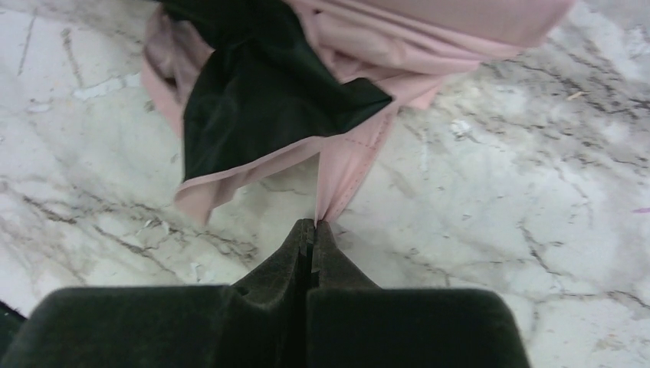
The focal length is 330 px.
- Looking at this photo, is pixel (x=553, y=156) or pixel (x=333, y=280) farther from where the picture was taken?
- pixel (x=553, y=156)
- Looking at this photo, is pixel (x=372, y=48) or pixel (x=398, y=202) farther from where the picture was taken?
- pixel (x=398, y=202)
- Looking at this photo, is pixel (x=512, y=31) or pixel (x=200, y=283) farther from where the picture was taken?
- pixel (x=200, y=283)
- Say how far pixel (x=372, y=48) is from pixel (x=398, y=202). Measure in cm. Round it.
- 7 centimetres
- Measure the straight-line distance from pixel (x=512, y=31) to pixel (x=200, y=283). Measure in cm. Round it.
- 17 centimetres
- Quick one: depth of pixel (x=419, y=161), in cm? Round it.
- 14 centimetres
